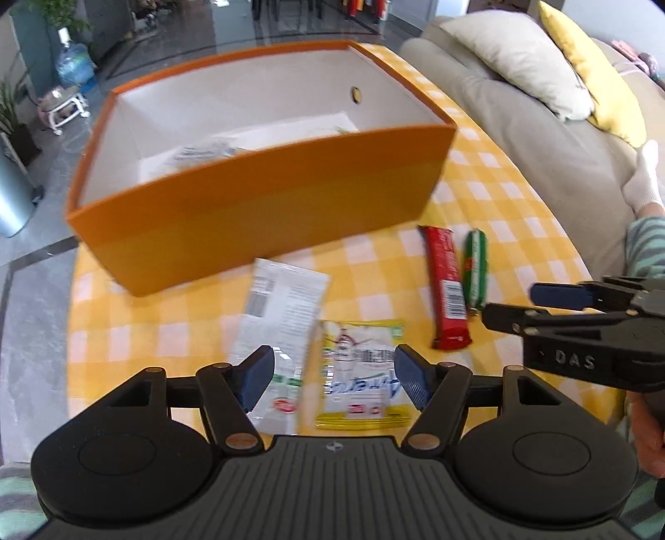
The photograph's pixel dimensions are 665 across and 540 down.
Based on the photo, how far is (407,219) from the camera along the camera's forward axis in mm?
293

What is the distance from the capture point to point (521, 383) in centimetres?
8.2

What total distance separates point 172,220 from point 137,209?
2.7cm

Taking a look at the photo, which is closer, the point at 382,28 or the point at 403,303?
the point at 403,303

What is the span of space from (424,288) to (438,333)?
46 millimetres

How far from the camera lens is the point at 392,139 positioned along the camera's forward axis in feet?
0.652

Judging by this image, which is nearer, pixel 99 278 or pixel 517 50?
pixel 99 278

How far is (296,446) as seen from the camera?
0.059m

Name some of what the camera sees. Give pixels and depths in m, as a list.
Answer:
- red bar [444, 287]: 0.248 m
- yellow packet [361, 374]: 0.211 m
- green stick [475, 266]: 0.253 m
- orange box [257, 208]: 0.209 m
- yellow-checked tabletop [490, 195]: 0.331 m
- white packet [282, 316]: 0.231 m

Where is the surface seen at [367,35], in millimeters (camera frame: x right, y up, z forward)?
(243, 1834, 1806)

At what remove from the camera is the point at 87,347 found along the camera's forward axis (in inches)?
8.23

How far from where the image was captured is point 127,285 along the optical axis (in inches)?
8.61

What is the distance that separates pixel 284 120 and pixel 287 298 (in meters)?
0.258

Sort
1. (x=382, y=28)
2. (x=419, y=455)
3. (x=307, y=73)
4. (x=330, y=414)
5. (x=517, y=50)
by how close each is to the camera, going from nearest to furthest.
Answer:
(x=419, y=455) < (x=330, y=414) < (x=307, y=73) < (x=517, y=50) < (x=382, y=28)

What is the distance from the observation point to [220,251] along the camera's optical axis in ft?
0.763

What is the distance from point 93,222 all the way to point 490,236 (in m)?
0.351

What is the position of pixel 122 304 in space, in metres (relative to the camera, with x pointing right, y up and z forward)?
(-0.192, -0.023, 0.232)

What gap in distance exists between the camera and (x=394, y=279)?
26.7cm
